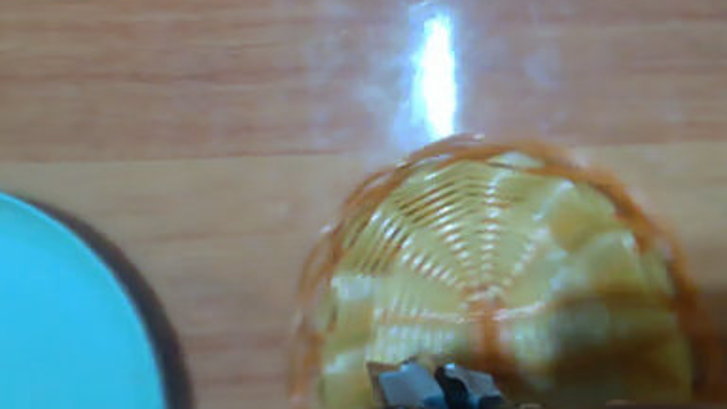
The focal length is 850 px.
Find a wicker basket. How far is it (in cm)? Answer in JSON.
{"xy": [493, 264], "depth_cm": 32.6}
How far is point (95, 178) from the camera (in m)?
0.373
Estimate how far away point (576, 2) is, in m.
0.326
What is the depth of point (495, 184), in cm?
31.2
